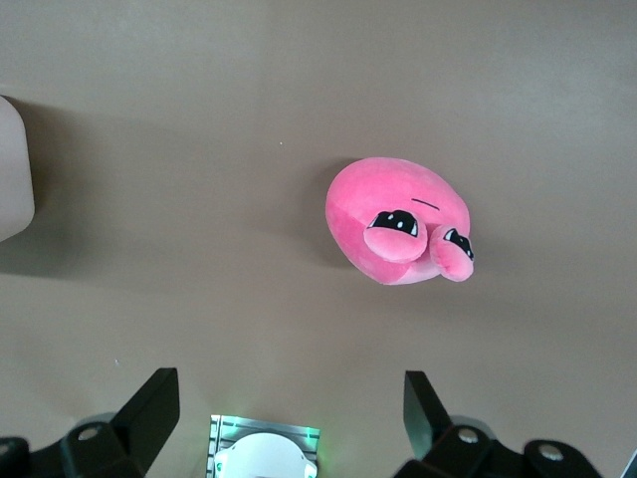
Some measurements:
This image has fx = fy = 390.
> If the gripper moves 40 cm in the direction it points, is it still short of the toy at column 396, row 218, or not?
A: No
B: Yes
A
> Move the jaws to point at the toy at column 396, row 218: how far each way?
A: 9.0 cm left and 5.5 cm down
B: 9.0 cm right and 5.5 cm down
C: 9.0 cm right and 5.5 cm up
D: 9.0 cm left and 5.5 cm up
C
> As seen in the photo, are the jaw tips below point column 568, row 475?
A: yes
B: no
B
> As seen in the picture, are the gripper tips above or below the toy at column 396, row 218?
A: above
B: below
B
